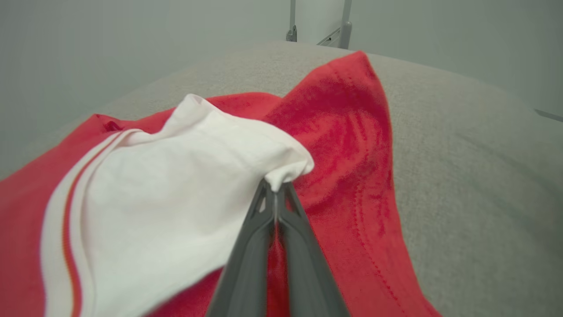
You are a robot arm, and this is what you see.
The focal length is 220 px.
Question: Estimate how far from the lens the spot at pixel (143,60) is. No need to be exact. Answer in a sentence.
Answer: The range from the camera to the spot at pixel (143,60) is 20 inches.

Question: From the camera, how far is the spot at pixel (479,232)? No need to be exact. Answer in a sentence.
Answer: The scene depth at the spot at pixel (479,232) is 5 inches.

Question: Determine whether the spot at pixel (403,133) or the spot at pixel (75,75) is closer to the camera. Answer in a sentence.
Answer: The nearer to the camera, of the spot at pixel (403,133) and the spot at pixel (75,75), is the spot at pixel (403,133).

